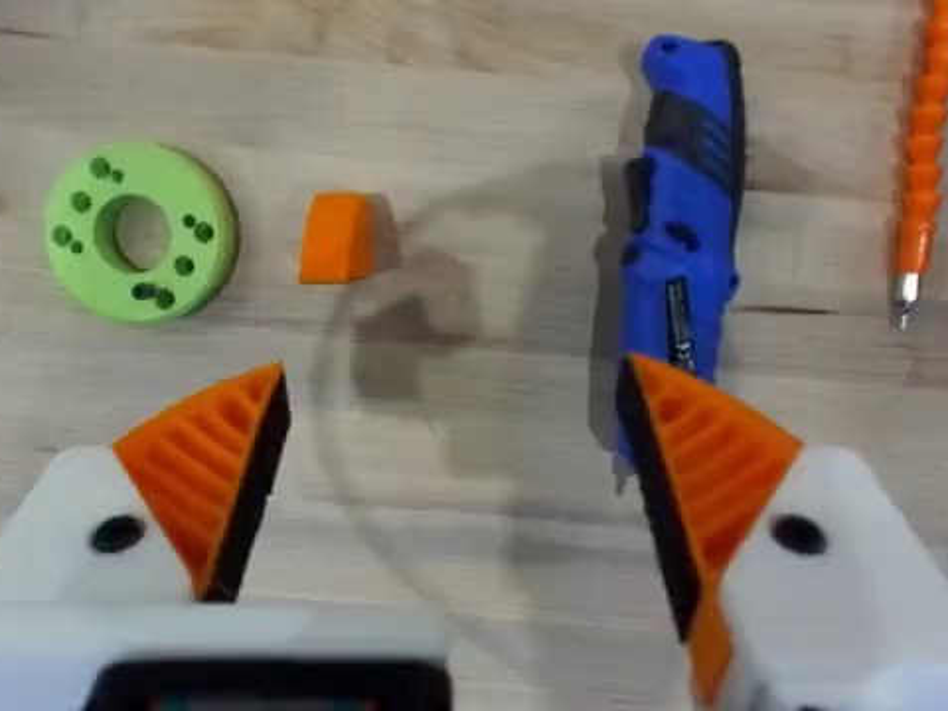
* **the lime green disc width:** 91 mm
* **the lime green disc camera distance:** 345 mm
